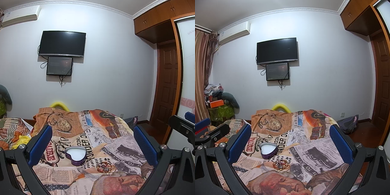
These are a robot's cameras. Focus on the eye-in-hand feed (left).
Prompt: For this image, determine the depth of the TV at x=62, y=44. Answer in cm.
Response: 127.0 cm

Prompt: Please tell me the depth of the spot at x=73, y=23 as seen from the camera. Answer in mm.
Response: 1301 mm

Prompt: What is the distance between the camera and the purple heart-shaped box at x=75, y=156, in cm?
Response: 35.8 cm

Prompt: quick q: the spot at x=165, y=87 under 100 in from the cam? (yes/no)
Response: yes

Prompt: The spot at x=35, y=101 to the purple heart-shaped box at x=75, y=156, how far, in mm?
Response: 1385 mm

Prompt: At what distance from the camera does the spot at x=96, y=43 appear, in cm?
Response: 150.3 cm

